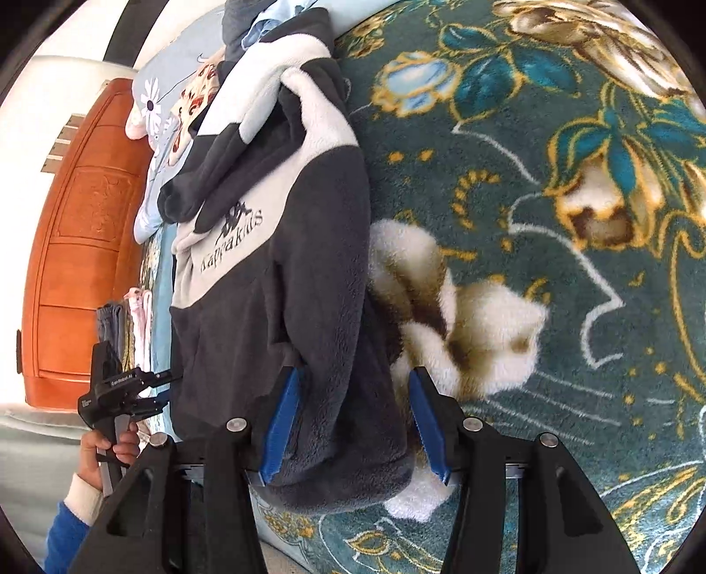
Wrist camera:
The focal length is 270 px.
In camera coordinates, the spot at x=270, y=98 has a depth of 167 millimeters.
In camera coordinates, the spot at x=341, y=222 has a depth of 129 millimeters.
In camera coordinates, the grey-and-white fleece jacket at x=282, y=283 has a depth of 166 millimeters.
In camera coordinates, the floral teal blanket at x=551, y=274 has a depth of 85 millimeters.
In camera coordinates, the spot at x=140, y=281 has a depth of 833 millimeters.
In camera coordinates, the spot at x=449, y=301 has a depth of 114 millimeters.
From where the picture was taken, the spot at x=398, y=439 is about 105 millimeters away.
